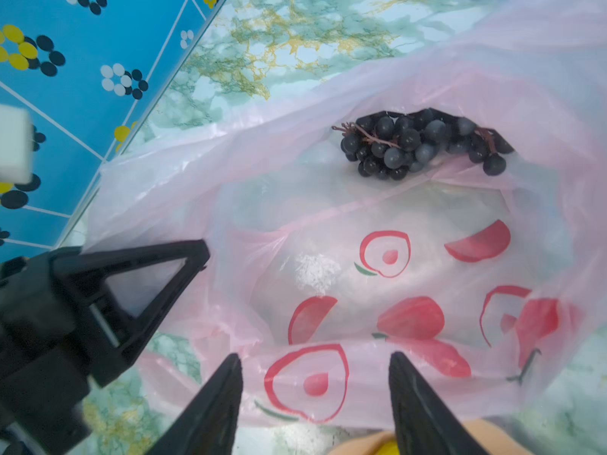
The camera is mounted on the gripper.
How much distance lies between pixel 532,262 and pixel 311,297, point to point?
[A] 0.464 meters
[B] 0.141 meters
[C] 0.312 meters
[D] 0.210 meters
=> D
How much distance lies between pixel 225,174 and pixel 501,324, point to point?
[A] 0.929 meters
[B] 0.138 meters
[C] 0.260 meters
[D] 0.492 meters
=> C
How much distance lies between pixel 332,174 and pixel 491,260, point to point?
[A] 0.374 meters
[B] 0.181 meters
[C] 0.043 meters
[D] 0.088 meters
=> B
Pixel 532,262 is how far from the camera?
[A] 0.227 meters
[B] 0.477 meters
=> A
